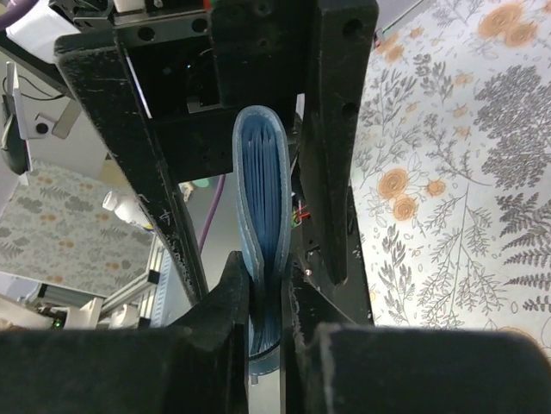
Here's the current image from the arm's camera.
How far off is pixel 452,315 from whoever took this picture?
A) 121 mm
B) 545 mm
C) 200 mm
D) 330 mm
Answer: D)
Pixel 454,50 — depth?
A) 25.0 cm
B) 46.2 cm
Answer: B)
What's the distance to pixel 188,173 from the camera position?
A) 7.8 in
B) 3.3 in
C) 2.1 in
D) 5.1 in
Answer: A)
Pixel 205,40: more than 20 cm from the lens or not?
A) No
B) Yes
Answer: A)
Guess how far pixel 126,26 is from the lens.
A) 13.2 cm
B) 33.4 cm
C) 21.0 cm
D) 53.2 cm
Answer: A)
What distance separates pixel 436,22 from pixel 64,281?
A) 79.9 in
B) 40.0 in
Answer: A)
